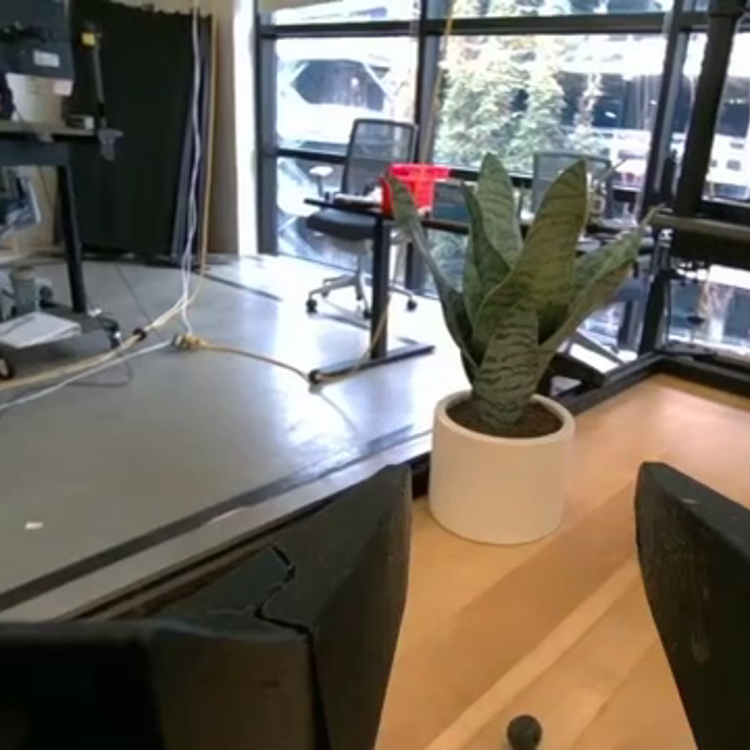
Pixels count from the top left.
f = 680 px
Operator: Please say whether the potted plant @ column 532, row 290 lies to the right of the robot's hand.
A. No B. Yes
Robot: B.
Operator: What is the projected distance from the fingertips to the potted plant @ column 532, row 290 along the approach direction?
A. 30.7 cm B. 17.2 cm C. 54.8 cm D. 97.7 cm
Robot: A.
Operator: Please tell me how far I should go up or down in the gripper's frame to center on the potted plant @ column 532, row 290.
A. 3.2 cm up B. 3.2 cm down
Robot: B.
